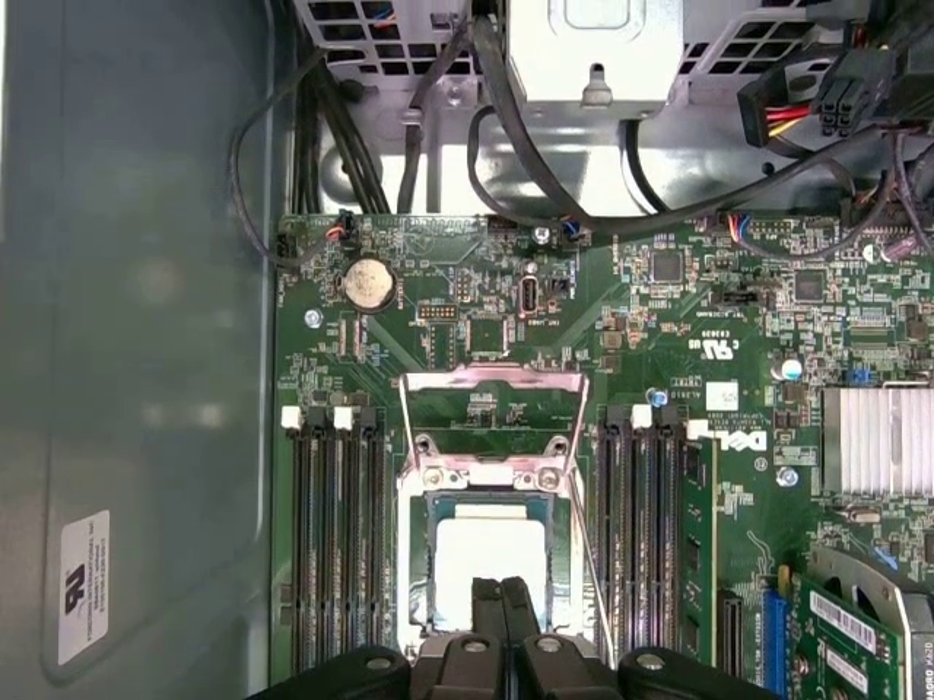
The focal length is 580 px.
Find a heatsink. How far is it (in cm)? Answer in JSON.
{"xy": [877, 438], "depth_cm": 22.3}
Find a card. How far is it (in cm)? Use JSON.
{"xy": [861, 627], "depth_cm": 17.6}
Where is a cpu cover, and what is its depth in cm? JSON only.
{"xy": [493, 375], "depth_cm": 23.6}
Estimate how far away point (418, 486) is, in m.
0.234
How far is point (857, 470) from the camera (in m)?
0.223
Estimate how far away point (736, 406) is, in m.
0.235
